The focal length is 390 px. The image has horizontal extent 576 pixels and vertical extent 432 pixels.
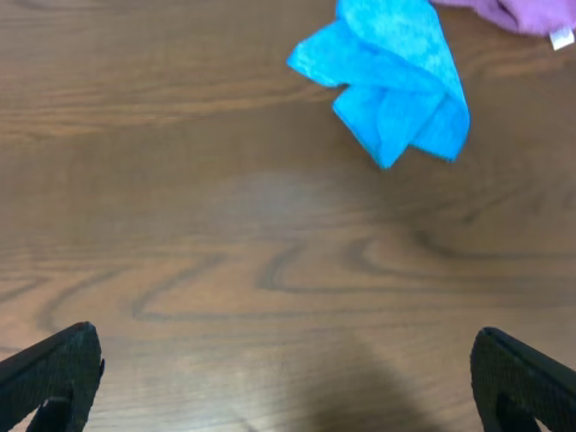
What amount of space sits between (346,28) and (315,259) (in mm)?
302

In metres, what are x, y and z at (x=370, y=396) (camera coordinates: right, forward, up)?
(0.076, 0.362, -0.168)

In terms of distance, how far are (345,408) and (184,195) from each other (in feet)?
0.904

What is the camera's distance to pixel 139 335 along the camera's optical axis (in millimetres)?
390

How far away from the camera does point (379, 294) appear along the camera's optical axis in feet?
1.289

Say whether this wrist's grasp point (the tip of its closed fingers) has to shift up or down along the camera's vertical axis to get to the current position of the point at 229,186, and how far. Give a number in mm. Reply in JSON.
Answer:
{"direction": "up", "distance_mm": 68}

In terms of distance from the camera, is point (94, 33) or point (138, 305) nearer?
point (138, 305)

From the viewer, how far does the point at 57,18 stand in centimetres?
54.0

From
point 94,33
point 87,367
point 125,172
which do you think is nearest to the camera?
point 87,367

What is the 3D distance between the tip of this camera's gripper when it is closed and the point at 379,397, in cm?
31.1

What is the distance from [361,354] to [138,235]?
26.5 cm

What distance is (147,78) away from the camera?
496 mm

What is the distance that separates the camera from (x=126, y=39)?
20.50 inches

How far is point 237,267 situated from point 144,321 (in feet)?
0.354

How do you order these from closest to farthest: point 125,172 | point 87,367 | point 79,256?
point 87,367 < point 79,256 < point 125,172

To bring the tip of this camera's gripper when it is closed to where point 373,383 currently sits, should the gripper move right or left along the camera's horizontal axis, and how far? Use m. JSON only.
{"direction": "right", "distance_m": 0.082}

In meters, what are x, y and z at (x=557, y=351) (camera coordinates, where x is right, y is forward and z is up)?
(0.254, 0.367, -0.127)

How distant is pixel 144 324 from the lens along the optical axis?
39.4 centimetres

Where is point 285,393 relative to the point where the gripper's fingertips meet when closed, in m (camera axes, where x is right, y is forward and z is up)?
(-0.001, 0.272, -0.133)

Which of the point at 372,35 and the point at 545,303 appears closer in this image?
the point at 545,303

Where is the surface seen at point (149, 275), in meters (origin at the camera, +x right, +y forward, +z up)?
(-0.147, 0.410, -0.063)

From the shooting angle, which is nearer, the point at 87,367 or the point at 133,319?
the point at 87,367

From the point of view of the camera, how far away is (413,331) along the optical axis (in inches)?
14.95

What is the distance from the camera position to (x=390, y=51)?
0.464 metres

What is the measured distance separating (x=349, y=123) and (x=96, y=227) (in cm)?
30.9

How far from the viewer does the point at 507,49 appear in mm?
485

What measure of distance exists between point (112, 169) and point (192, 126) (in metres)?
0.107
